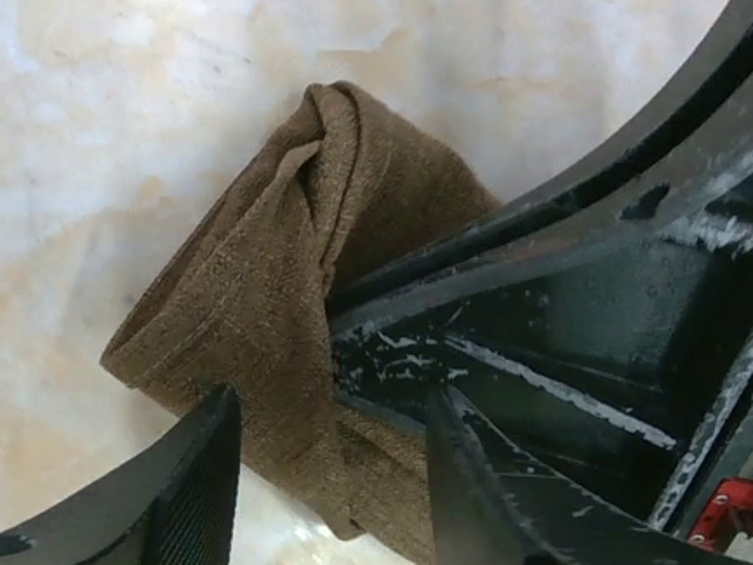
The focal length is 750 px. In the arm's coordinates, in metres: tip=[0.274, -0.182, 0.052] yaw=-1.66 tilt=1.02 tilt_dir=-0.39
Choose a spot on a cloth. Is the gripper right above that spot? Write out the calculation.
Cloth: at (355, 186)
Spot straight below the gripper: (319, 403)
Gap right in the image ≈ 0.006 m
Gap up in the image ≈ 0.045 m
Image right, in the arm's axes = (cos(yaw), sin(yaw)) = (cos(-1.66), sin(-1.66)) = (-0.089, -0.996)
Image up, in the arm's axes = (-sin(yaw), cos(yaw)) = (0.996, -0.089)
Move = gap right × image right + gap up × image up = 0.006 × (-0.089, -0.996) + 0.045 × (0.996, -0.089) = (0.044, -0.010) m
Target = tip + move = (0.274, -0.182) + (0.044, -0.010) = (0.318, -0.192) m
Distance to move = √(0.044² + (-0.010)²) = 0.045 m
Lined up (within 0.02 m)? 0.045 ≥ 0.02, so no
